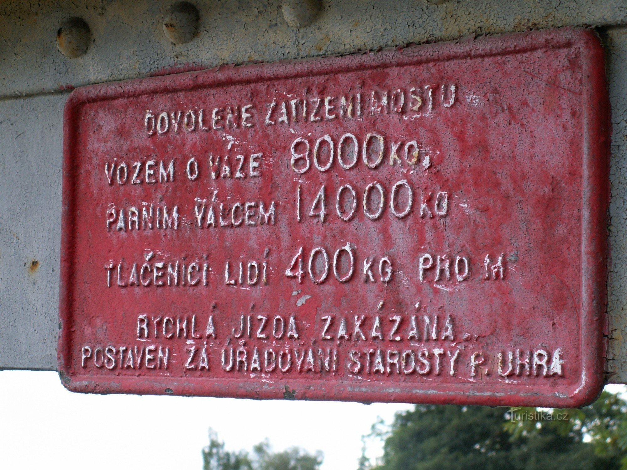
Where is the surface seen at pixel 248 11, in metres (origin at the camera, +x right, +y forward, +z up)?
(-0.18, 1.93, 0.61)

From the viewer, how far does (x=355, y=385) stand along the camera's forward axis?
5.56 feet

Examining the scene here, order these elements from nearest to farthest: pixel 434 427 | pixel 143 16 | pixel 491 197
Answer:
1. pixel 491 197
2. pixel 143 16
3. pixel 434 427

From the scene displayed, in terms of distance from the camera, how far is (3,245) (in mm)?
2156

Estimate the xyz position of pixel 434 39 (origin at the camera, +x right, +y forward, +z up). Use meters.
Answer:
(0.30, 1.73, 0.48)

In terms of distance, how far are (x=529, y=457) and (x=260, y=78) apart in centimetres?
809

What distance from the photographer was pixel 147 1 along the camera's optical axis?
6.69ft

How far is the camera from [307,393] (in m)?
1.73

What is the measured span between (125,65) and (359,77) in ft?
2.37

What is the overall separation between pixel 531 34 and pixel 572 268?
0.54 metres

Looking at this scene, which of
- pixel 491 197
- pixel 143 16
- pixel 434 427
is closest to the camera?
pixel 491 197

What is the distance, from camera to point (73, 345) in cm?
203

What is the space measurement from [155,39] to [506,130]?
1.03 m

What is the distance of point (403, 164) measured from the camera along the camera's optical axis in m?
1.73

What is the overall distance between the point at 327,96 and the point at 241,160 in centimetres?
28

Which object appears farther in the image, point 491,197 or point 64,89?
point 64,89

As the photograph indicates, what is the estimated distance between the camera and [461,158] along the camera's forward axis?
1671 millimetres

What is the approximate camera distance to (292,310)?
1.80 m

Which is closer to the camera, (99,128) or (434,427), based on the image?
(99,128)

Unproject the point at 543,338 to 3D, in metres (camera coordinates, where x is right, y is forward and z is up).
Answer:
(0.51, 1.56, -0.23)

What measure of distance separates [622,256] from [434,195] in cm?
44

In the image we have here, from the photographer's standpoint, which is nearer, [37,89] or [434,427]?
[37,89]

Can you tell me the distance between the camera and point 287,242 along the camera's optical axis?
1.83 m
